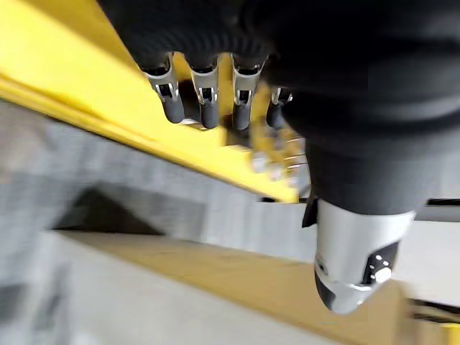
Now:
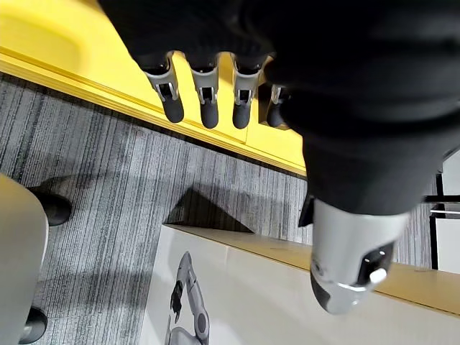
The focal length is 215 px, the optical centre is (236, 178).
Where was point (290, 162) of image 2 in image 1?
[204, 164]
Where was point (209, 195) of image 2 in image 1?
[116, 195]
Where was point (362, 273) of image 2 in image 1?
on the gripper
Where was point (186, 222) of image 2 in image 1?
[83, 226]
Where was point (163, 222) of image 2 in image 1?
[48, 227]
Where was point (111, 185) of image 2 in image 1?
out of view
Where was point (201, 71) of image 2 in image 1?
on the gripper
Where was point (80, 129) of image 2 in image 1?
out of view
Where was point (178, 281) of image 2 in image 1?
[56, 296]
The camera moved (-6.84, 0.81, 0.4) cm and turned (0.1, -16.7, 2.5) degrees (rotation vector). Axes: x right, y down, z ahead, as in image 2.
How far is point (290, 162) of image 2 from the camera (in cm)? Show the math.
In image 1: (204, 164)
Lens distortion: small
Without the rotation = (204, 164) rotated by (-0.1, 16.7, -2.5) degrees = (267, 164)
Shift in x = 267 − 290 = -23 px
Pixels from centre = 267 − 236 = 31 px
Depth = (focal length × move right − pixels from centre × move ahead) / shift = (215 × (-6.84) − 31 × 0.4) / (-23) = (-1470.6 − 12.4) / (-23) = -1483 / (-23) = 64.5 cm
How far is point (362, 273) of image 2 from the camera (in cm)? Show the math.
In image 1: it moves with the camera, so can't triangulate
Depth ≈ 9.9 cm
